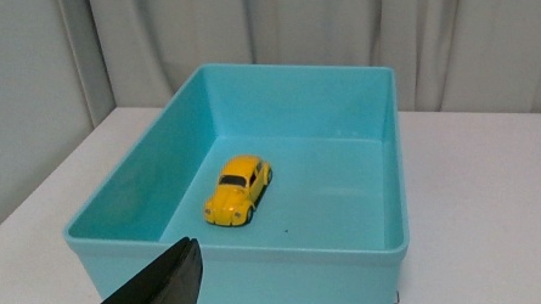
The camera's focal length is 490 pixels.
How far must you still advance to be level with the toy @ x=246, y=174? Approx. 32.2cm.
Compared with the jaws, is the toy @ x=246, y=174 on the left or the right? Going by the photo, left.
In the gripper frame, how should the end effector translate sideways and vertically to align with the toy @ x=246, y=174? Move 10.6cm to the left and 20.1cm down.
